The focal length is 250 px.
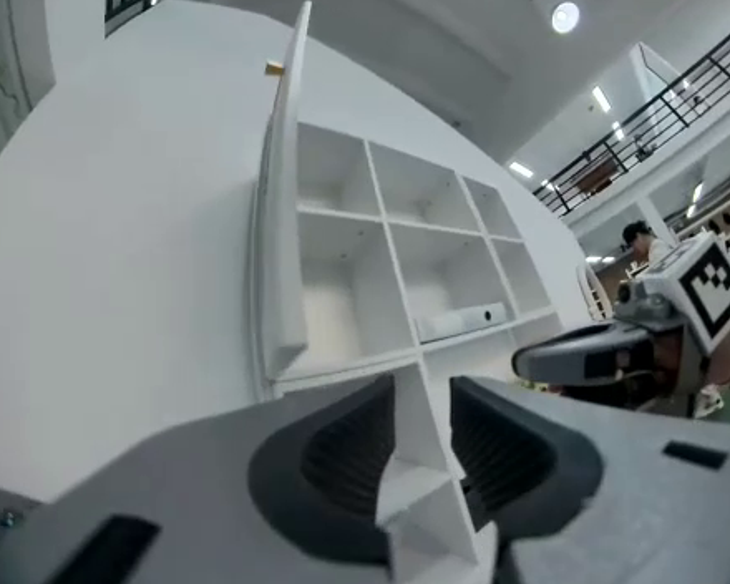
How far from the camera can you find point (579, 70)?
2611 millimetres

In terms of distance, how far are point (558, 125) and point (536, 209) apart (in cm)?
430.5

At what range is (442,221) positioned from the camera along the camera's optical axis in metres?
0.952

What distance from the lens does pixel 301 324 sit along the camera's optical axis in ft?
0.457

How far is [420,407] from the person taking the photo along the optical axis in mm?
484

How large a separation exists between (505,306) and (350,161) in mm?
691

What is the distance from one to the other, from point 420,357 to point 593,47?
6.442m

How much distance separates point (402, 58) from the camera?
341.2 cm

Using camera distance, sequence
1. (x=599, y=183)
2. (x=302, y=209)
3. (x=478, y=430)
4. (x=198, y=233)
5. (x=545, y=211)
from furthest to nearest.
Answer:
(x=599, y=183), (x=545, y=211), (x=198, y=233), (x=302, y=209), (x=478, y=430)

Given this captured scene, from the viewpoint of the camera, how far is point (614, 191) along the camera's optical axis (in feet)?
8.699

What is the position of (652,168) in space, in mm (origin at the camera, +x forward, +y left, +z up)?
(1995, -4435, 1841)

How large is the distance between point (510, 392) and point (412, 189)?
39.26 inches

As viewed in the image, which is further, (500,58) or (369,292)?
(500,58)

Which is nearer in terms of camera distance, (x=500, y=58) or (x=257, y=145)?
(x=257, y=145)

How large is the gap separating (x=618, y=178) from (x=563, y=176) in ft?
4.090

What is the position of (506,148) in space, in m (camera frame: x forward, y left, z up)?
(4.571, -3.190, 3.330)

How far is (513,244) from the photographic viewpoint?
0.883 meters

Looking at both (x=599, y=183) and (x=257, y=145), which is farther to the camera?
(x=599, y=183)

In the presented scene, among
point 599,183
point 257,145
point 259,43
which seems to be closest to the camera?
point 257,145

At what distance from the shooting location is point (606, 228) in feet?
10.243

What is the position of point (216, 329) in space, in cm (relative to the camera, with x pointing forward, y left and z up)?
(56.3, 33.9, -9.0)

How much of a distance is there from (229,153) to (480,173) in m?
1.601

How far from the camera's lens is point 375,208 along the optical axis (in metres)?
0.624
